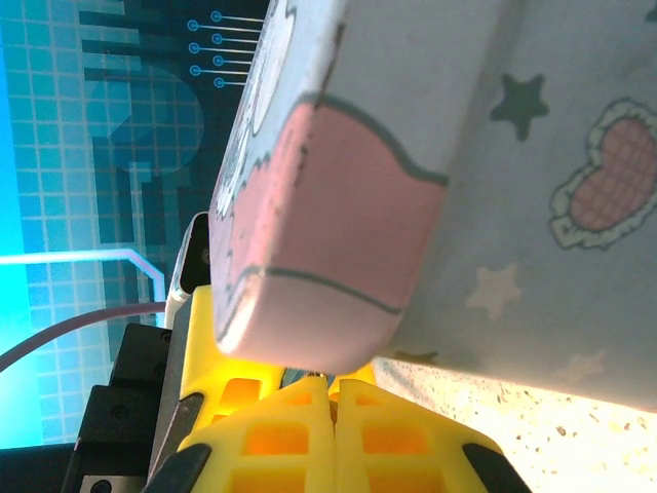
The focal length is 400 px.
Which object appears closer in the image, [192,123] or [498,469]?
[498,469]

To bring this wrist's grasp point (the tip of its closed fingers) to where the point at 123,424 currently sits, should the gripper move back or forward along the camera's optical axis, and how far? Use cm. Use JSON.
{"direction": "forward", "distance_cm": 4.6}

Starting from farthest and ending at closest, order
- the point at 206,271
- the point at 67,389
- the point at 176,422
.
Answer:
the point at 67,389 > the point at 206,271 > the point at 176,422

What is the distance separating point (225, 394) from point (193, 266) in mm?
91

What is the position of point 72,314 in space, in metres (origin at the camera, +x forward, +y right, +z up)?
(0.661, -0.427, -0.106)

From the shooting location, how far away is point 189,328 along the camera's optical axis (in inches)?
4.42

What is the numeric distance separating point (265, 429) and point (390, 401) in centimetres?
2.4

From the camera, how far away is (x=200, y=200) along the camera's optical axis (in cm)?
70.4

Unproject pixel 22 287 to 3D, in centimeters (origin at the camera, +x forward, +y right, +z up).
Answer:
(63.7, -49.3, -5.8)

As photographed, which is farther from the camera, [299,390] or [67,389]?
[67,389]

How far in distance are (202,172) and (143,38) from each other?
0.764 ft

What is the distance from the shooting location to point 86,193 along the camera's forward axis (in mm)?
651

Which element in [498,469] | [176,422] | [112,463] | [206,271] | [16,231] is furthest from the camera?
[16,231]

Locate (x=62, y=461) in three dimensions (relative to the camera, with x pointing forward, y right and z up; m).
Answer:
(0.176, -0.119, -0.094)

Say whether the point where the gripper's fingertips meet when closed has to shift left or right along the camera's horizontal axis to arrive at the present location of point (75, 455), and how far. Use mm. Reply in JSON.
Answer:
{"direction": "left", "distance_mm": 86}

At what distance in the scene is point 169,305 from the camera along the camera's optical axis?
191mm

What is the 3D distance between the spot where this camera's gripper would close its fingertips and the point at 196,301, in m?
0.051

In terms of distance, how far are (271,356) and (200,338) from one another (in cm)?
6.3

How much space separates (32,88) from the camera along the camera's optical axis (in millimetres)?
618

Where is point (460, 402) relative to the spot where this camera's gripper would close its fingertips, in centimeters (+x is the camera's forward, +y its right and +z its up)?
(9.7, 6.1, -3.7)

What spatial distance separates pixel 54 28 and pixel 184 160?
270 millimetres

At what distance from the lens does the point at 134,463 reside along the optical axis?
0.136 m

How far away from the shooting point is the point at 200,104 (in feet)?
2.263

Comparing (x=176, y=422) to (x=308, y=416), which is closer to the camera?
(x=308, y=416)

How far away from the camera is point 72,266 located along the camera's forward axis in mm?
655

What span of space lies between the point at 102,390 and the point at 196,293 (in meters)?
0.060

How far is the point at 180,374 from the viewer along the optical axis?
0.109 metres
